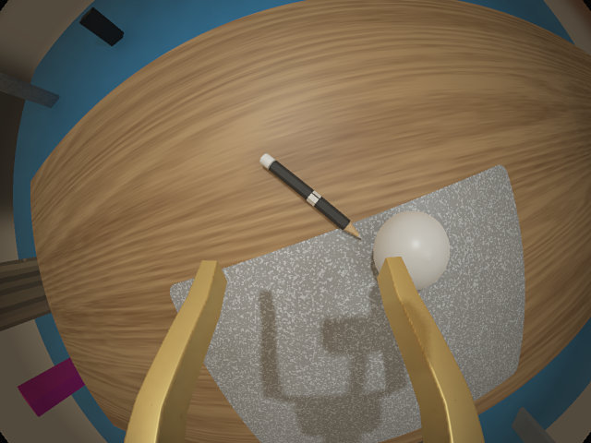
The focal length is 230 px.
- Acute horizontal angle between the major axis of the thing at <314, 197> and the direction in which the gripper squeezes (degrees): 41°
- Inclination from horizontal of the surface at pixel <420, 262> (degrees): 11°
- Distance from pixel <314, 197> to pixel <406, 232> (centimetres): 7.3 cm
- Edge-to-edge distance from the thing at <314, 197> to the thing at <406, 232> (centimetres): 1.2 cm
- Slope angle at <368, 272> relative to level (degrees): 0°
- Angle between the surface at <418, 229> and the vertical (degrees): 51°
